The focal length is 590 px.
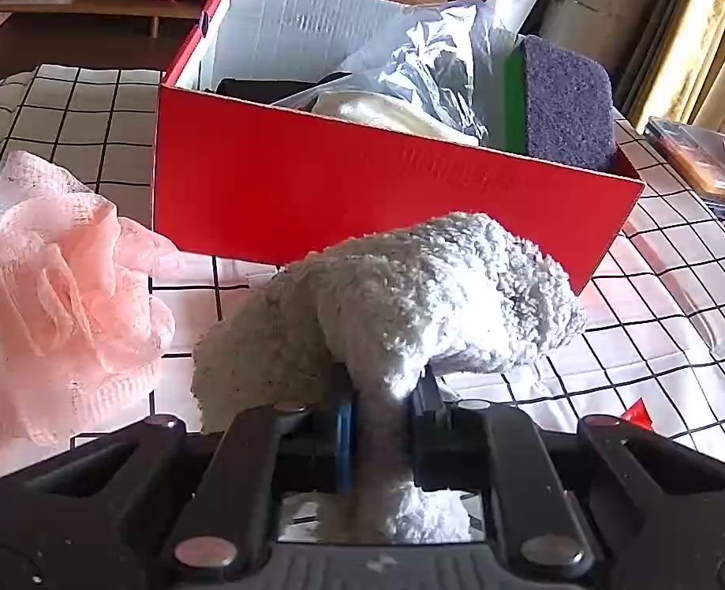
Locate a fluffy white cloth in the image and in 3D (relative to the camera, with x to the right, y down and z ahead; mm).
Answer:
(409, 295), at (10, 0, 131)

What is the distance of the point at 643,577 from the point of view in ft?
0.175

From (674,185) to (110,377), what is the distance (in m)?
0.536

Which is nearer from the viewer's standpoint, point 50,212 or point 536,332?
point 536,332

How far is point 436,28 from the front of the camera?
1.135ft

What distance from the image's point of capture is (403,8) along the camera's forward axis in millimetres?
432

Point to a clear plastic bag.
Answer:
(433, 65)

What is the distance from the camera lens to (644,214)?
48.9cm

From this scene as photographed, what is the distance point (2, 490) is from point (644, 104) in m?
1.828

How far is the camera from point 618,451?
80 mm

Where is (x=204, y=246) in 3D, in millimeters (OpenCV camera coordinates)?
(-92, -27, 335)

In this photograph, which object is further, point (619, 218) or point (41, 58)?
point (41, 58)

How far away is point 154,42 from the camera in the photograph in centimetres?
151.9

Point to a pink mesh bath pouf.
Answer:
(46, 310)

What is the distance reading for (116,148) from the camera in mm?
387

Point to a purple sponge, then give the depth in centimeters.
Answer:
[567,101], 33.3 centimeters

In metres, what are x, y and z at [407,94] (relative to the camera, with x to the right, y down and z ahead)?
(0.024, -0.106, 0.300)

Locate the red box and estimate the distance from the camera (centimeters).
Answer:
(370, 192), 30.6 centimeters

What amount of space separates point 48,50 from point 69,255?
60.38 inches

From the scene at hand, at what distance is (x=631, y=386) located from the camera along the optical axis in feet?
1.128

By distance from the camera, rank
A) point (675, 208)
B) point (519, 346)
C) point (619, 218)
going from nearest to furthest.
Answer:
point (519, 346) → point (619, 218) → point (675, 208)

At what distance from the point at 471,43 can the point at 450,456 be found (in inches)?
13.37
